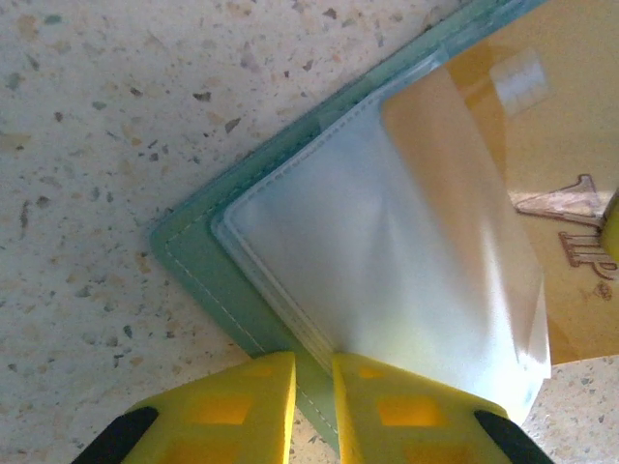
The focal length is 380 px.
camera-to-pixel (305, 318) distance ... 9 cm
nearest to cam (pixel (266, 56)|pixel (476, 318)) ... Pixel (266, 56)
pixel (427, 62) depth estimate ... 8 cm
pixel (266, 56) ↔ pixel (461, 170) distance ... 5 cm
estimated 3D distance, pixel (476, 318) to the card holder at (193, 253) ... 7 cm
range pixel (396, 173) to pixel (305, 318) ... 4 cm
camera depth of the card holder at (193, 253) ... 8 cm
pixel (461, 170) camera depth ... 9 cm
